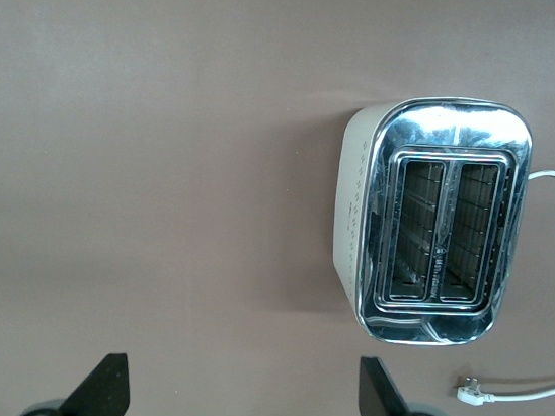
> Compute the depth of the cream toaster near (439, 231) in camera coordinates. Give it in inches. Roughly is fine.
15 inches
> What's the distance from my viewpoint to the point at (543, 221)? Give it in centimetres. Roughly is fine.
56 centimetres
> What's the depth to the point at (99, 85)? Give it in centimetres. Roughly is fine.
51 centimetres
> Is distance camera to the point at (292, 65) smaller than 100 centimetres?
yes
